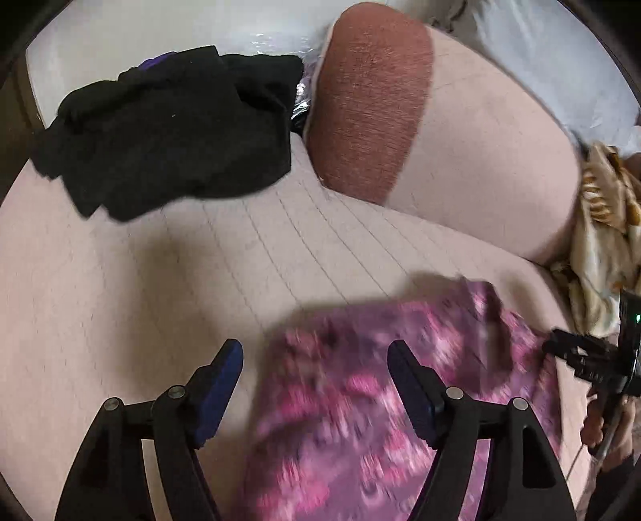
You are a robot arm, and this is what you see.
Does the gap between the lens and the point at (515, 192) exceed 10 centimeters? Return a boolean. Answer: true
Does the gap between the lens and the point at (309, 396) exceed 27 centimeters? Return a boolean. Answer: false
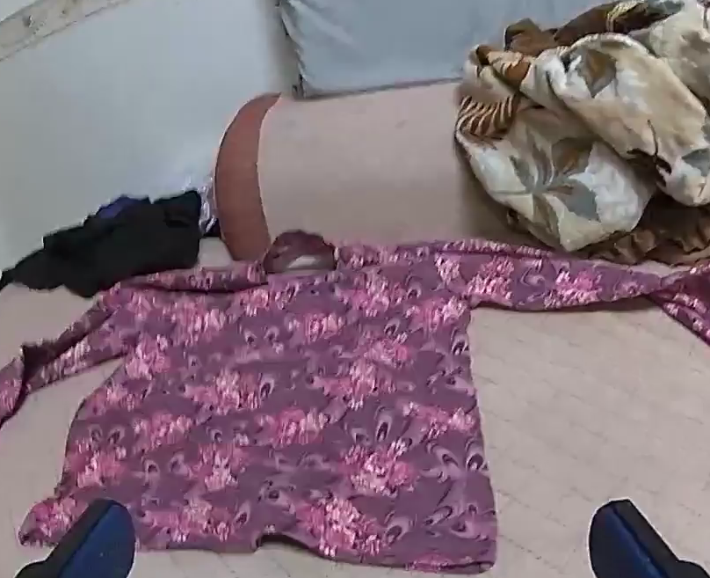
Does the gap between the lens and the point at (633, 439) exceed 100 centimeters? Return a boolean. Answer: false
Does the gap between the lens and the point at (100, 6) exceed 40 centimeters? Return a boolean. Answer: true
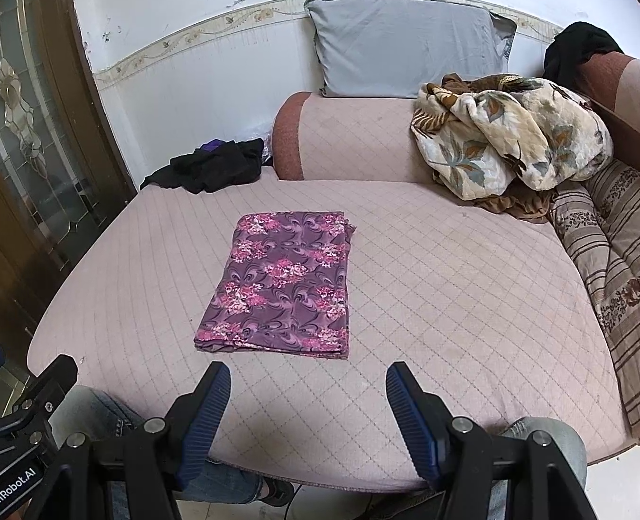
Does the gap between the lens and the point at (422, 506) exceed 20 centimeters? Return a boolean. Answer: true
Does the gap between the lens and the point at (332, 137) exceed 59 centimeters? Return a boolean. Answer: true
